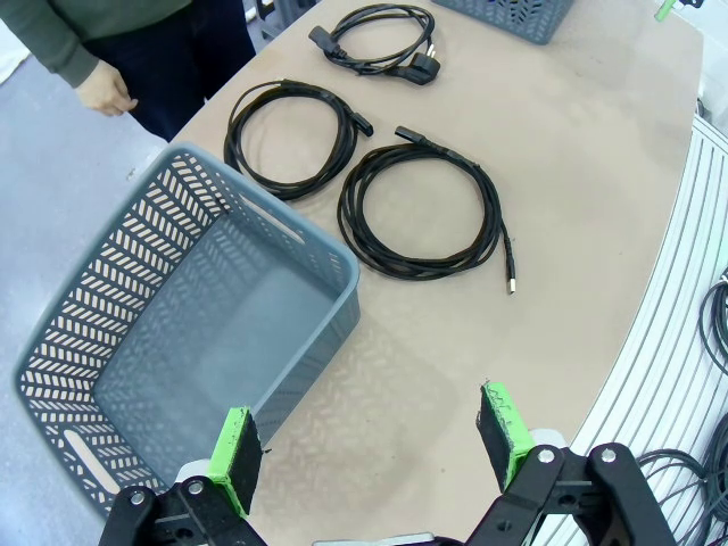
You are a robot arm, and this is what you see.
Is the spot at pixel <33, 308> nearer to the camera than the spot at pixel <466, 48>, or the other way round? The spot at pixel <466, 48>
Is the spot at pixel <675, 24> nearer to the camera than the spot at pixel <317, 344>, or the other way round? The spot at pixel <317, 344>
Is the spot at pixel <382, 468> nearer to the camera than the spot at pixel <25, 445>, or the other way round? The spot at pixel <382, 468>
Distance of the spot at pixel <240, 231> from camera < 20 cm? Yes or no? No
